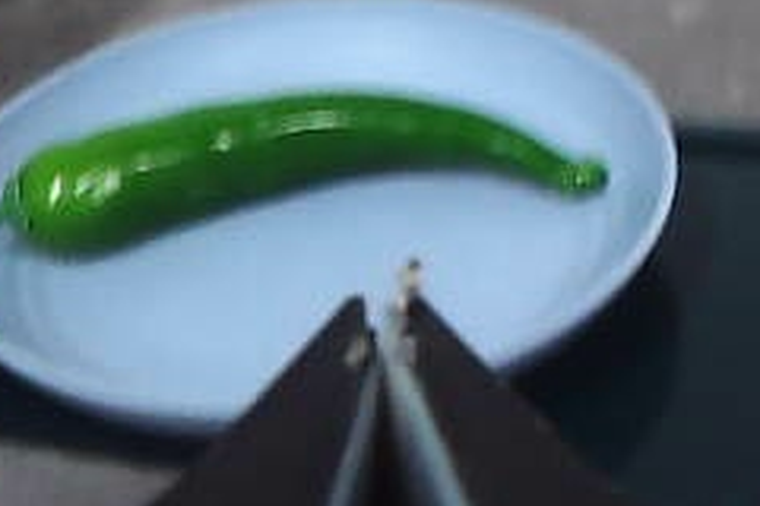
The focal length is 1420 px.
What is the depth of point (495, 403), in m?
0.106
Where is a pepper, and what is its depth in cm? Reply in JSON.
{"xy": [277, 156], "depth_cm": 40.1}
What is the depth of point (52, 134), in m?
0.423
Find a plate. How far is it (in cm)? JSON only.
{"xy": [264, 317], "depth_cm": 36.6}
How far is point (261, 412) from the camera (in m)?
0.104
